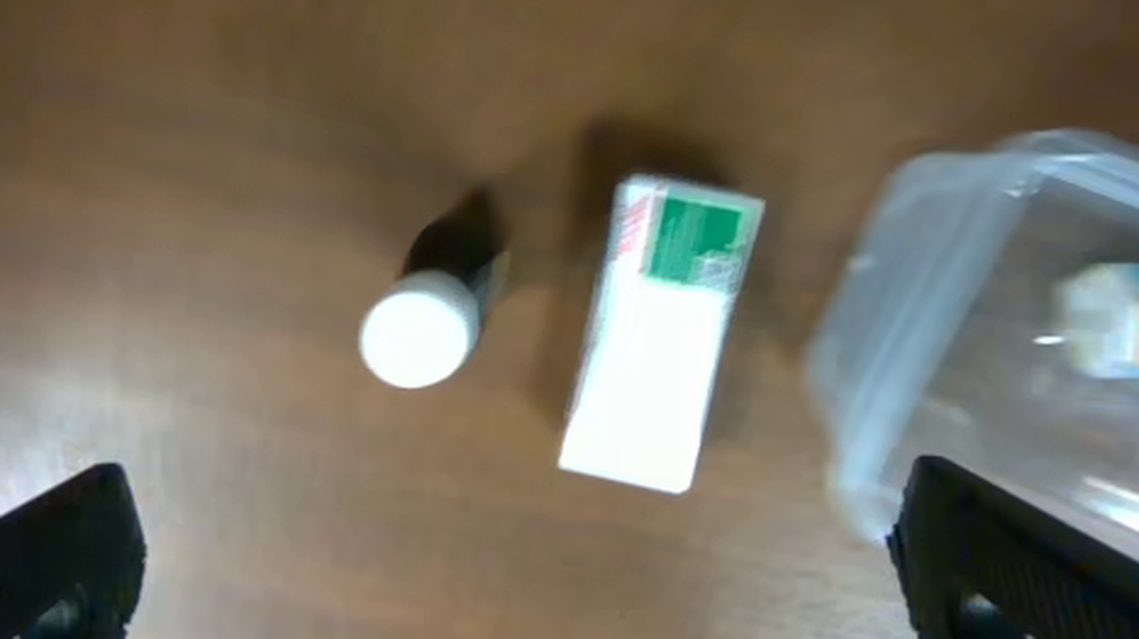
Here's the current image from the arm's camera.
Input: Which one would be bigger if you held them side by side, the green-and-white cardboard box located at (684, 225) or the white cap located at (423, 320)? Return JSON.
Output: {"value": "green-and-white cardboard box"}
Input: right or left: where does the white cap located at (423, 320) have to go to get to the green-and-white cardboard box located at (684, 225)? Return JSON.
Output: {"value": "right"}
